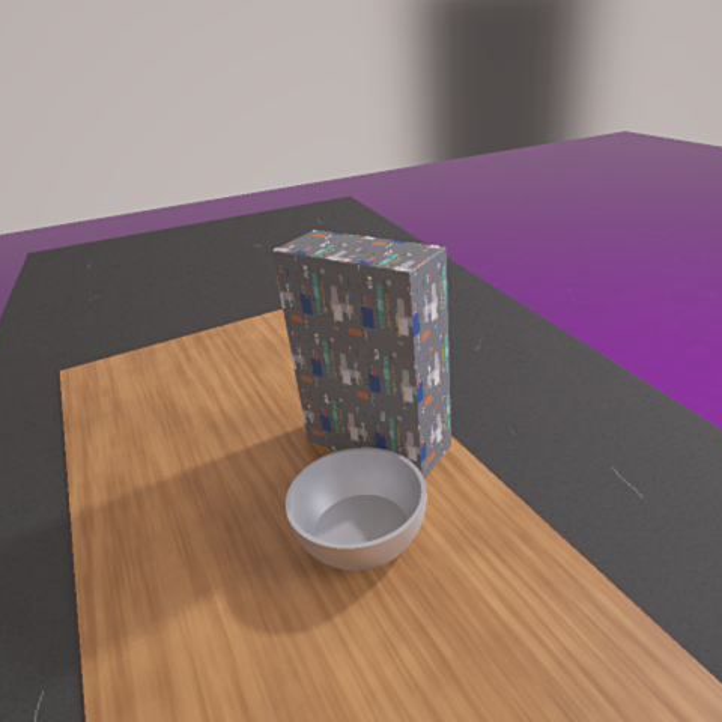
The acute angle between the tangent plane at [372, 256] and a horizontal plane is 0°.
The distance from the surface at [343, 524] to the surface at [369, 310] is 14.2cm.
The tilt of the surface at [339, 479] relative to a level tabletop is 69°.
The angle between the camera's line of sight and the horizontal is 30°.
